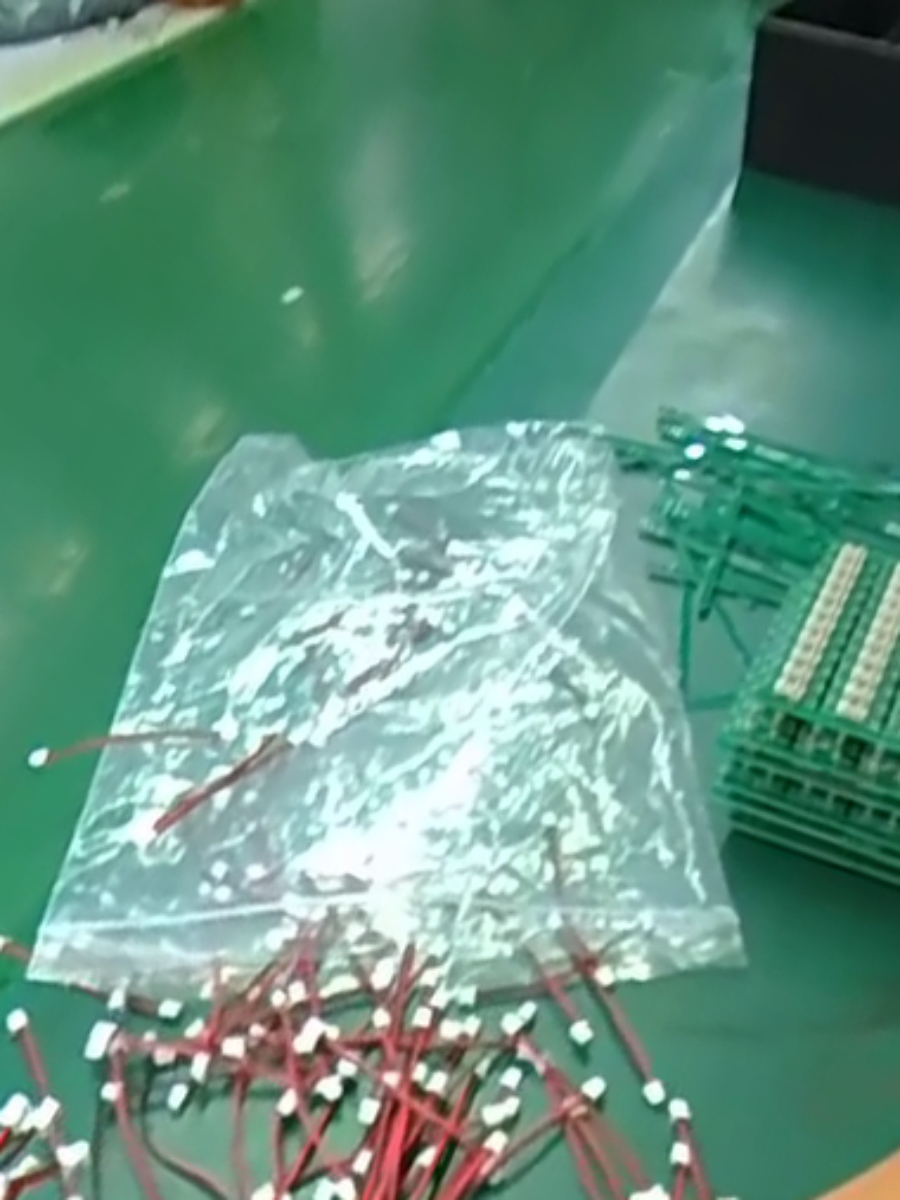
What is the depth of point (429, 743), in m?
0.43
